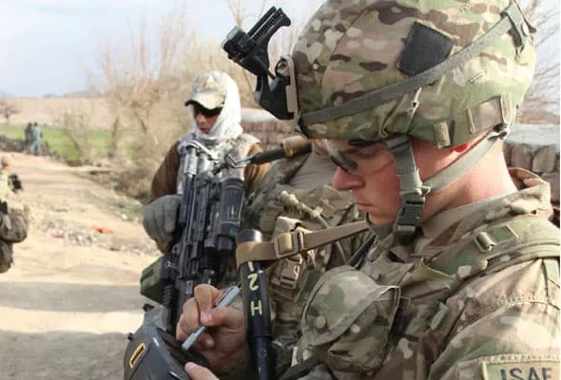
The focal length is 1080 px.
Operator: What is the distance between the camera and the background soldier at (210, 134) (meters)?
Robot: Maybe 4.04m.
Operator: Can you estimate how wide the white head scarf actually is (meters)?
Robot: It's about 0.26m across.
Operator: Compute the depth of the white head scarf in camera coordinates. I need it in meters.
Robot: It's about 4.04m away.
